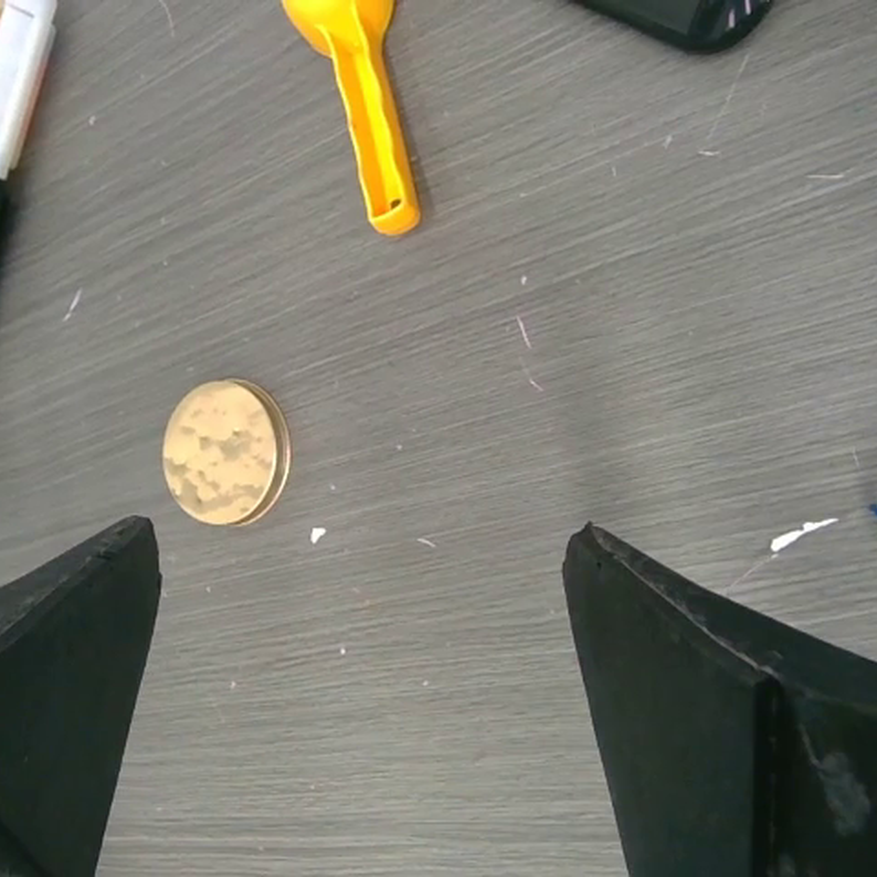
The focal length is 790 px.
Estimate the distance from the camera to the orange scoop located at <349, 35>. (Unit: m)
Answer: 0.400 meters.
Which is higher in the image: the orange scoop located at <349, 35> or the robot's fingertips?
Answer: The orange scoop located at <349, 35>.
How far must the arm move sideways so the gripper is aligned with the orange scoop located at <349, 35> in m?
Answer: 0.009 meters left.
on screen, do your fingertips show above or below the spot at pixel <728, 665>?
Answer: Above.
